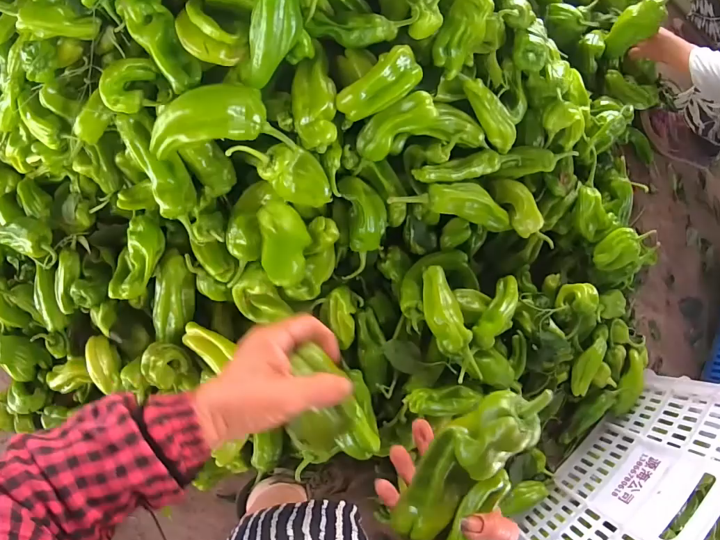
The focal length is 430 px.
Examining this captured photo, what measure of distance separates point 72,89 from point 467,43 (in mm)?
475

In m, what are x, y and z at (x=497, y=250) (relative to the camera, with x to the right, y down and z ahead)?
(0.206, -0.029, 0.617)

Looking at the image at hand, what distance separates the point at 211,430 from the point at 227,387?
0.032 meters

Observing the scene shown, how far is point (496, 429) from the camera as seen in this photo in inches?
10.10

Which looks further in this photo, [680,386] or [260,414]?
[680,386]

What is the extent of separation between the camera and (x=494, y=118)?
1.565 feet

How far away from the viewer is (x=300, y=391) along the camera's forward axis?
280 mm

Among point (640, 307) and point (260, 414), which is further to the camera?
point (640, 307)

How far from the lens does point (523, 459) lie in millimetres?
561

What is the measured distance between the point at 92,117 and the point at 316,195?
0.837 feet

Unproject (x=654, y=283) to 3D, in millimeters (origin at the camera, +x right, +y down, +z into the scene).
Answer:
(545, 23, 648)

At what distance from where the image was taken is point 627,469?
1.579 ft

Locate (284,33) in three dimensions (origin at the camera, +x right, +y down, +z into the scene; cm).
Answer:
(-6.0, -21.2, 33.7)

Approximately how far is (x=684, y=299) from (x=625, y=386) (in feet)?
0.865

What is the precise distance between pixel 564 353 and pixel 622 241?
178 mm

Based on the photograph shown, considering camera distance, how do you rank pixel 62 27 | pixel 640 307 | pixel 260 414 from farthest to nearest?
1. pixel 640 307
2. pixel 62 27
3. pixel 260 414

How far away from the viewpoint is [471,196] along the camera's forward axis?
1.615ft

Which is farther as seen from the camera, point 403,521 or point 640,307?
point 640,307

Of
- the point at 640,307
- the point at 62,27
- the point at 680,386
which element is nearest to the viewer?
the point at 62,27

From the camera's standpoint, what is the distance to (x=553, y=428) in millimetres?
597

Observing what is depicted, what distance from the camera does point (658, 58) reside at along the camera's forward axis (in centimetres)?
58.7

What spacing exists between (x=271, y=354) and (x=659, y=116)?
0.832 meters

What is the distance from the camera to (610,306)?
1.851ft
